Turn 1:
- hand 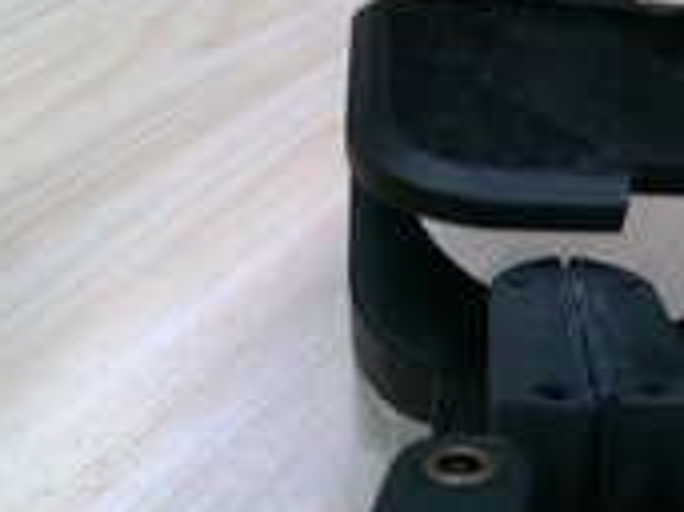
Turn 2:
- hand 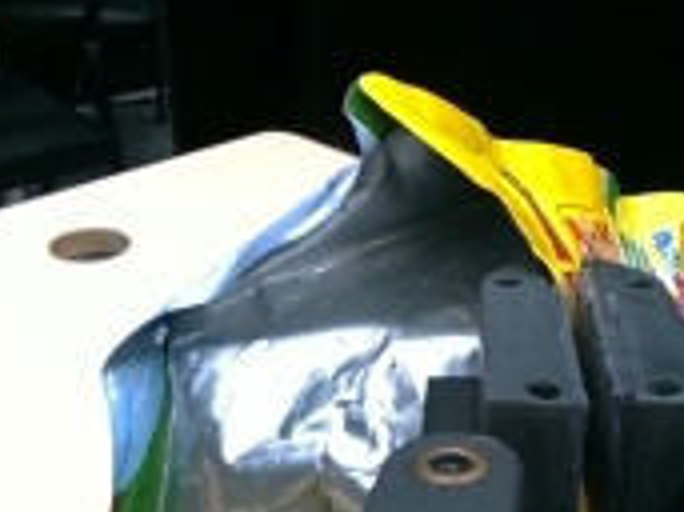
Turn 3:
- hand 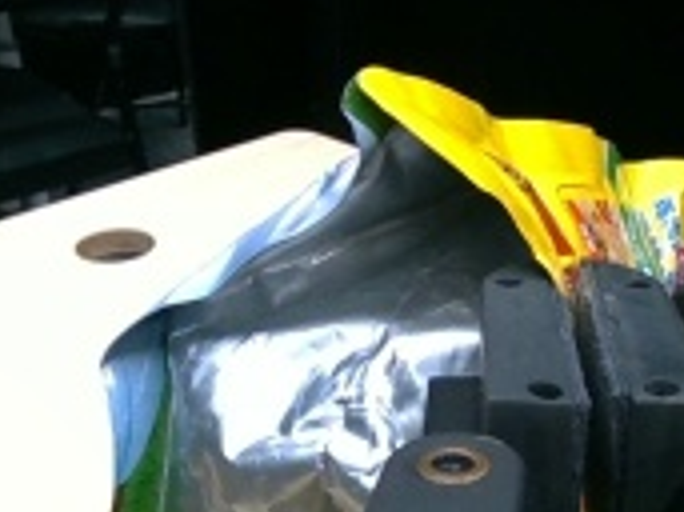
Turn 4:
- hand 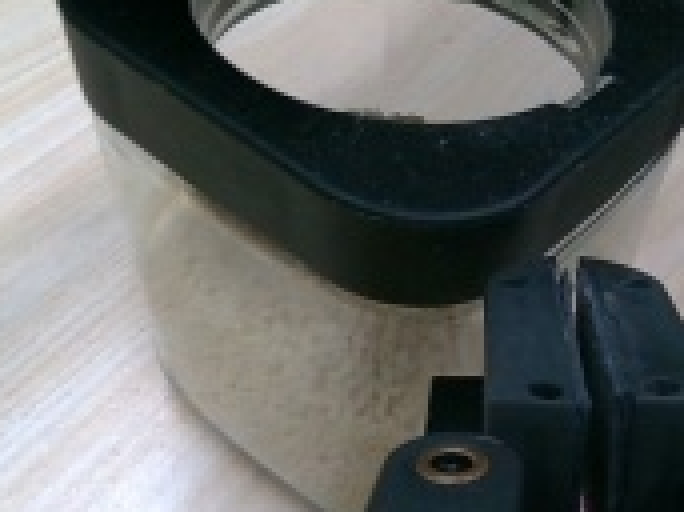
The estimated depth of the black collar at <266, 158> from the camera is 10.3cm.
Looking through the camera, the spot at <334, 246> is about 10.4cm away.
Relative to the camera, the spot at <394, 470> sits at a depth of 7.3cm.
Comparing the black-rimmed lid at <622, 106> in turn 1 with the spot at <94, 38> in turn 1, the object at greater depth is the spot at <94, 38> in turn 1.
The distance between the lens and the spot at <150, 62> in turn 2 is 192.0cm.
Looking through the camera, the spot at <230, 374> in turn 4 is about 14.7cm away.
